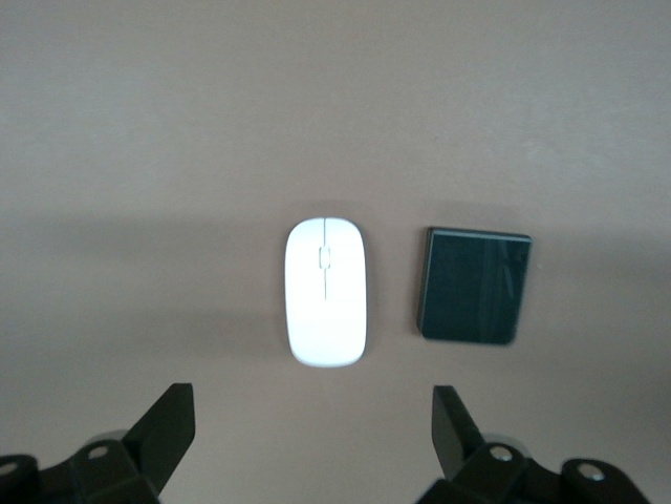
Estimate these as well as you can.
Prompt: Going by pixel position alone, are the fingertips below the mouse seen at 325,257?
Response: yes

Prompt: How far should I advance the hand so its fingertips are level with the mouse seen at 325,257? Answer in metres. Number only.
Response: 0.123

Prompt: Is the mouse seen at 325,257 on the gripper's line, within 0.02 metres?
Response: no

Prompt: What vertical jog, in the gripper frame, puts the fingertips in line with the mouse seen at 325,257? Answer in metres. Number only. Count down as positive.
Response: -0.051

